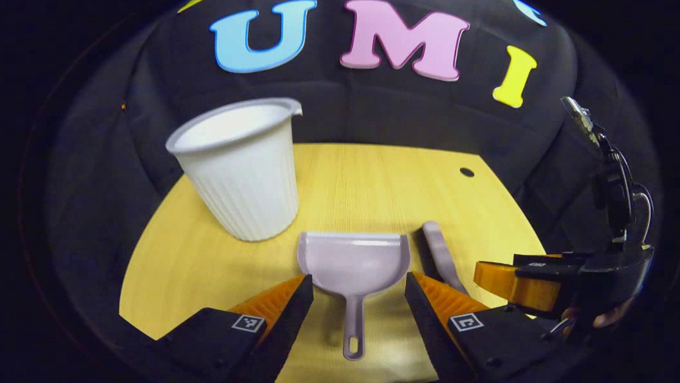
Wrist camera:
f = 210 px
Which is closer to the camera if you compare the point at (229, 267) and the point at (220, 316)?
The point at (220, 316).
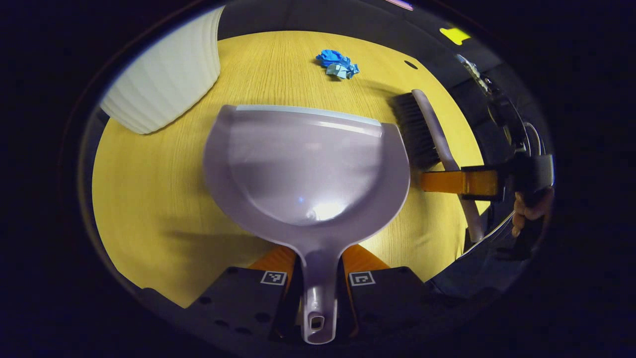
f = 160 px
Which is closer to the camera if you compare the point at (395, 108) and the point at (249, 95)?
The point at (249, 95).
